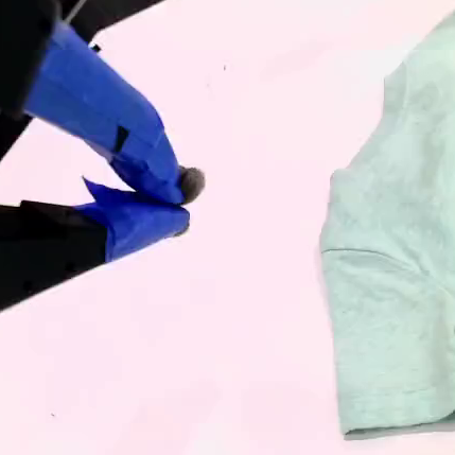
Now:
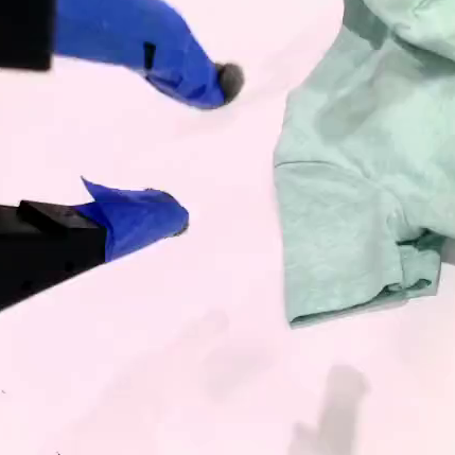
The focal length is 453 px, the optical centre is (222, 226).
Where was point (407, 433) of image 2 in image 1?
out of view
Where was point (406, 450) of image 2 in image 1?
out of view
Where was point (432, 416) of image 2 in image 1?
out of view
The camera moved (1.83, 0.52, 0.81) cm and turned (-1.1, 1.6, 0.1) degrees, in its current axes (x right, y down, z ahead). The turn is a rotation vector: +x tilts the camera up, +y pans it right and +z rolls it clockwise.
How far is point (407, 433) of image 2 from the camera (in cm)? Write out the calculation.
Match in image 1: out of view, so can't triangulate
Estimated depth ≈ 13.6 cm
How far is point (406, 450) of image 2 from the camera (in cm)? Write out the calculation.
Match in image 1: out of view, so can't triangulate
Estimated depth ≈ 13.5 cm
